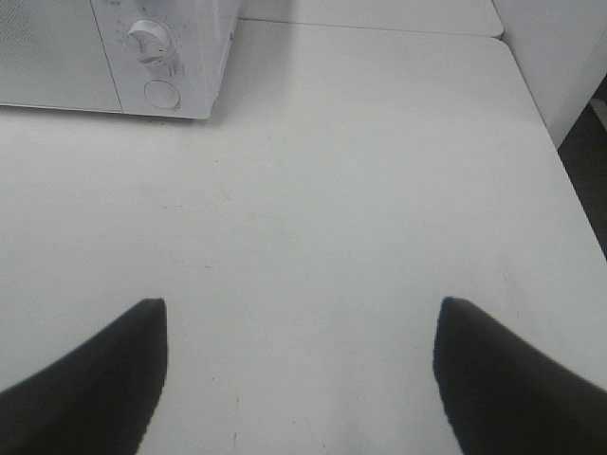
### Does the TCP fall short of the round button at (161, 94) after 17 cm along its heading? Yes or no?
yes

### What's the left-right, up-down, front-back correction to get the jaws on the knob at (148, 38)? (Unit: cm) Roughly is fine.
left 13 / up 6 / forward 35

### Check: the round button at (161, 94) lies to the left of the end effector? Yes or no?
yes

